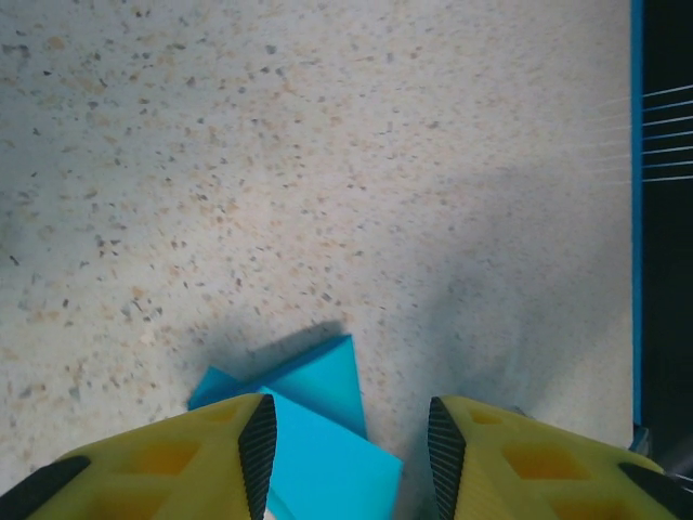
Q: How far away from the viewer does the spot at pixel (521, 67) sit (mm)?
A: Looks like 308 millimeters.
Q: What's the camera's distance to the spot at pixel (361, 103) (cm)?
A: Looks like 20.1 centimeters.
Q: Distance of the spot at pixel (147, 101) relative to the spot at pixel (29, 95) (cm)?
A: That's roughly 3.2 centimeters.
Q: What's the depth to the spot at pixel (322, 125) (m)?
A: The spot at pixel (322, 125) sits about 0.185 meters away.
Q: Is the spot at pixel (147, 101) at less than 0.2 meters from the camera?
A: Yes
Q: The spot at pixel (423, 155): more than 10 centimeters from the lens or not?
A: Yes
